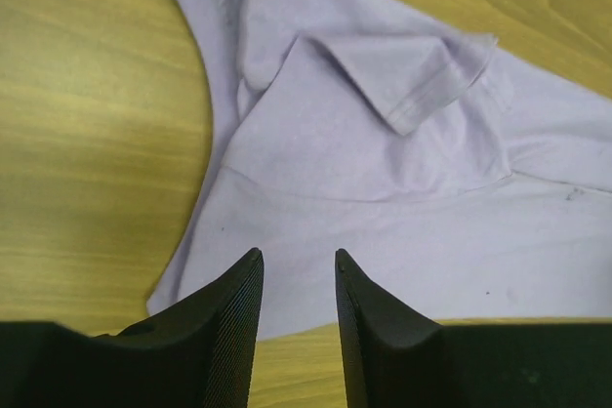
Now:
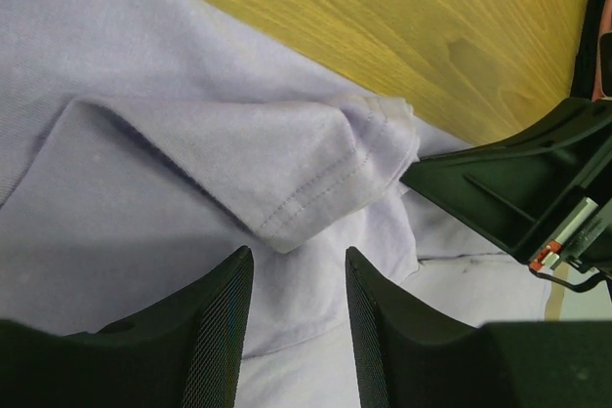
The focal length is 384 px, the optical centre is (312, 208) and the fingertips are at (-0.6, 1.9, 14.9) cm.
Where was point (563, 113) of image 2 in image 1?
out of view
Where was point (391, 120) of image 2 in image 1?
[473, 42]
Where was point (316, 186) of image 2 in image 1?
[423, 88]
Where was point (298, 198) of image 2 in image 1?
[412, 96]
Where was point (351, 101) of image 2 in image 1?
[447, 32]
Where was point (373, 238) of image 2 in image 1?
[470, 143]
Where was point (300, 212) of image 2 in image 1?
[413, 106]
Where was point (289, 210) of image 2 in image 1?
[406, 104]
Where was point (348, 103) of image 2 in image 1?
[446, 35]
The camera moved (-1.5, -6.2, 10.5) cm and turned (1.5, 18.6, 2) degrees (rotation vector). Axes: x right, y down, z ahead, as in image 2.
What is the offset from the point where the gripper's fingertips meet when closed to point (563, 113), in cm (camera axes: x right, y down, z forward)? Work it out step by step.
Match in image 1: out of view, so can't triangulate
Depth ~ 22.8 cm
Right of the camera ~ 15.1 cm
Down from the camera ~ -5.7 cm
From the fingertips = (right, down, depth) - fingertips = (15.1, -5.7, 22.8) - (-0.6, 1.9, 14.9) = (15.7, -7.6, 7.9) cm
If I closed now, would that point be between the fingertips? no
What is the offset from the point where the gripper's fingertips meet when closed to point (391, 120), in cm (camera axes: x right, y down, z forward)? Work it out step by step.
Match in image 1: (473, 42)
Lens distortion: small
Without the rotation = (473, 42) rotated by (-1.5, -18.6, -2) degrees = (334, 62)
Disparity in y = 62 - 120 = -58 px
Pixels from centre = 62 - 208 = -146 px
Depth = (focal length * move down - pixels from centre * move ahead) / disparity = (384 * (-6.2) - (-146) * 10.5) / (-58) = (-2380.8 - (-1533)) / (-58) = -847.8 / (-58) = 14.6 cm
Right of the camera = (x - centre x) * depth / focal length = (391 - 312) * 14.6 / 384 = 3.0 cm
Down from the camera = (y - centre y) * depth / focal length = (120 - 208) * 14.6 / 384 = -3.3 cm
From the fingertips = (right, down, depth) - fingertips = (3.0, -3.3, 14.6) - (-0.6, 1.9, 14.9) = (3.6, -5.2, -0.3) cm
If I closed now, would that point be between the fingertips? no
